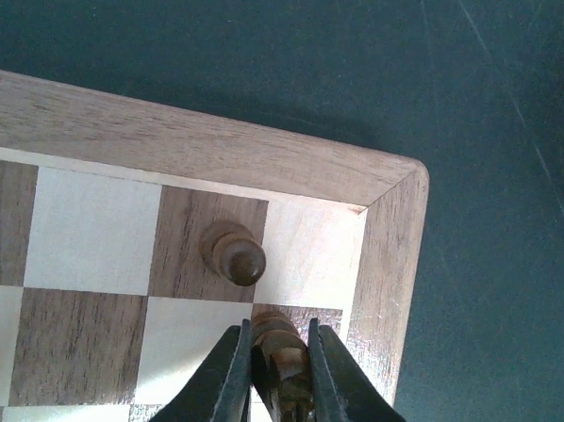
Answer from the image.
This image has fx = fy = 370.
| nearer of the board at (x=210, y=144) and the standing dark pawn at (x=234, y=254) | The standing dark pawn. |
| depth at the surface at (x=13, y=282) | 90 millimeters. |
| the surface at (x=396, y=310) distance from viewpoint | 124 millimeters. |
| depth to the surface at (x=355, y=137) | 143 millimeters. |
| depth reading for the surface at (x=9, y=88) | 88 millimeters. |
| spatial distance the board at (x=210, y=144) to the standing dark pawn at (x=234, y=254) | 37 millimeters. |
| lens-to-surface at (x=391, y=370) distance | 124 millimeters. |
